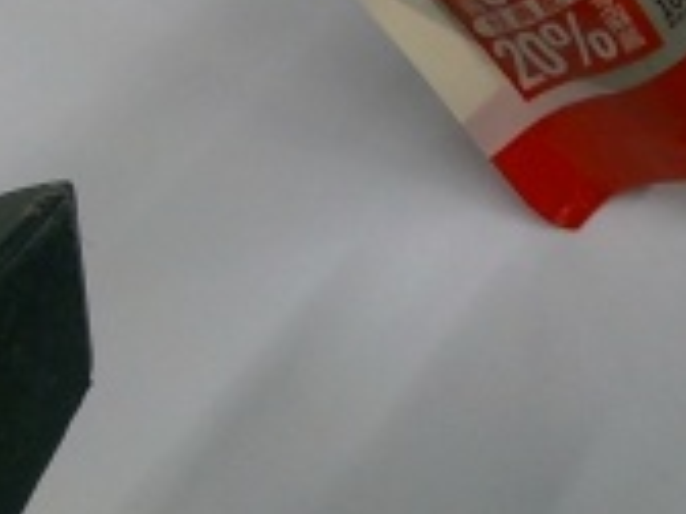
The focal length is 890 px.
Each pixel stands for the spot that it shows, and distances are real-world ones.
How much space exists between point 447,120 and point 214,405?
0.06 meters

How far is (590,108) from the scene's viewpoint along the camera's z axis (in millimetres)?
132

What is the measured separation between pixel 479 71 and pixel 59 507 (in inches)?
3.48

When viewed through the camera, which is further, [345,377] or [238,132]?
[238,132]

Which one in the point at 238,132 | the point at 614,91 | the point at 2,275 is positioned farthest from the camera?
the point at 238,132

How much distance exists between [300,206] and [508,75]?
0.136 ft

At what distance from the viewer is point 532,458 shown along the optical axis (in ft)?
0.43

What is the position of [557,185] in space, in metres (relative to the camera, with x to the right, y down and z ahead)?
(0.035, -0.012, 0.144)

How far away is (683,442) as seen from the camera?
13.1cm

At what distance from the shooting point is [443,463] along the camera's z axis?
131 mm

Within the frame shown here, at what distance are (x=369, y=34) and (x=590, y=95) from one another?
0.05m

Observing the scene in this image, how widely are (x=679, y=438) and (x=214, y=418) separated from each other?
0.225 ft

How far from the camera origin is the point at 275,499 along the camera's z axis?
13.0 cm

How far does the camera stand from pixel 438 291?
0.468 feet

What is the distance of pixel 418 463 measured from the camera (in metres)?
0.13

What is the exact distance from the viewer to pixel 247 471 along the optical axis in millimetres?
132

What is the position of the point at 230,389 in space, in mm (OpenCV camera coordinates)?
(-17, 20, 137)

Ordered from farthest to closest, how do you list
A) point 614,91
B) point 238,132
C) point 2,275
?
point 238,132, point 614,91, point 2,275

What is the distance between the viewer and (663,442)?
0.13 meters

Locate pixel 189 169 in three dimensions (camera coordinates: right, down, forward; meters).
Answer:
(-0.027, -0.015, 0.154)

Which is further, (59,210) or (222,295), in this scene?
(222,295)

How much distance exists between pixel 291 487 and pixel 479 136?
0.196ft
